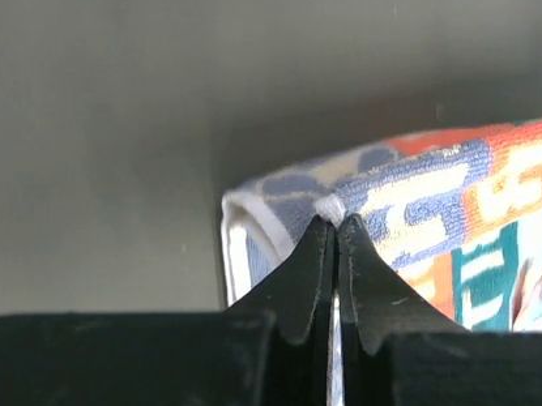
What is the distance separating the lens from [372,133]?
229 millimetres

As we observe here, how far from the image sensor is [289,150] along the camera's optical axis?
0.204 m

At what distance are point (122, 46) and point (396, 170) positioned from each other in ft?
0.305

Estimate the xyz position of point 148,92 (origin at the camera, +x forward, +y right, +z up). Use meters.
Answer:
(0.167, -0.039, 0.036)

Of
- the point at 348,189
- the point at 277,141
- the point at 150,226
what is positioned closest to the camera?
the point at 348,189

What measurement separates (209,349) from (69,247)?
144 millimetres

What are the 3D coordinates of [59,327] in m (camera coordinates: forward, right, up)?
(0.037, -0.014, -0.008)

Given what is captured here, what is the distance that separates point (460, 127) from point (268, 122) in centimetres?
12.4

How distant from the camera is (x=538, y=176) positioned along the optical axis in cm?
19.3

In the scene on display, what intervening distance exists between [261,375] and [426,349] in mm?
12

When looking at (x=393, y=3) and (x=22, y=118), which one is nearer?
(x=22, y=118)

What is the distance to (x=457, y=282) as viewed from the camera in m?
0.272

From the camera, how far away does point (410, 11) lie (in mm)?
224

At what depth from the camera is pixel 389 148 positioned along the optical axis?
0.617 ft

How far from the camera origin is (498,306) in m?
0.301

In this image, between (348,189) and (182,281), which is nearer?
(348,189)

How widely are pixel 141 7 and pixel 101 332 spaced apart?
0.475 feet

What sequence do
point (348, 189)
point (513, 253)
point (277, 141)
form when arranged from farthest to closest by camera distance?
point (513, 253), point (277, 141), point (348, 189)

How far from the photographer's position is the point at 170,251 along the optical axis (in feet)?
0.610

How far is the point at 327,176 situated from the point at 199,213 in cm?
4.9

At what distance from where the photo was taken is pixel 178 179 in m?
0.181

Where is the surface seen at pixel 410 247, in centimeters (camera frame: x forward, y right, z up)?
(16.7, 4.7, -1.5)
